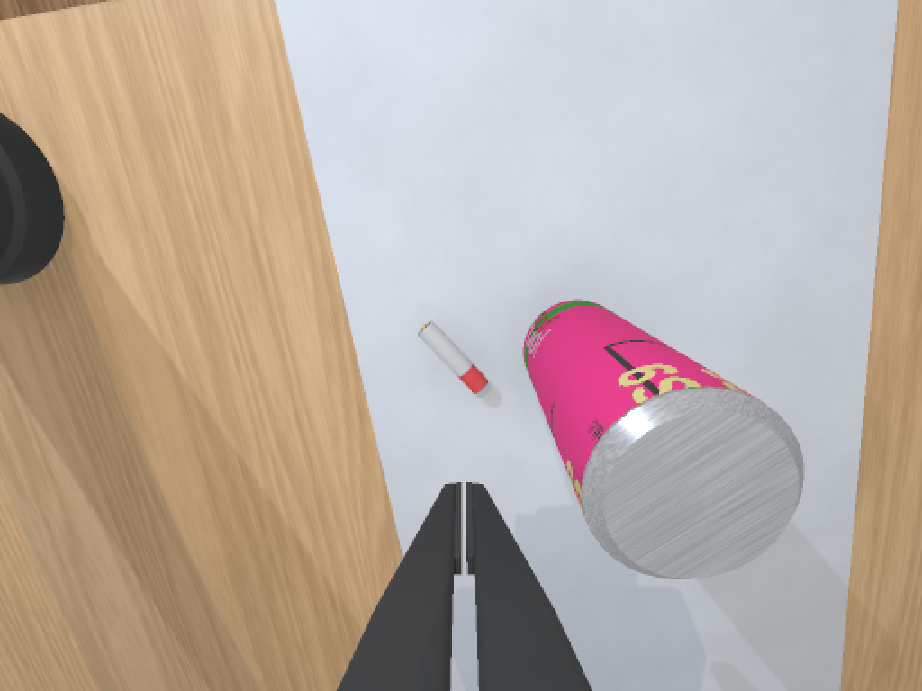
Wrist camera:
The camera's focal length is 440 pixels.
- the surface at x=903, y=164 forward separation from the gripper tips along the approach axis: 12.6 centimeters
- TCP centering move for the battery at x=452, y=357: left 0.6 centimeters, up 0.2 centimeters
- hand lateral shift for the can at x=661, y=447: right 4.5 centimeters
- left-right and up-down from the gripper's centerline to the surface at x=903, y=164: right 20.9 centimeters, up 9.5 centimeters
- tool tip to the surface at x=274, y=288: 16.9 centimeters
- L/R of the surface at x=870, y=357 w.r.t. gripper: right
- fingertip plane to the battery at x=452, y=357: 11.8 centimeters
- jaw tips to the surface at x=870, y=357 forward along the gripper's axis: 12.8 centimeters
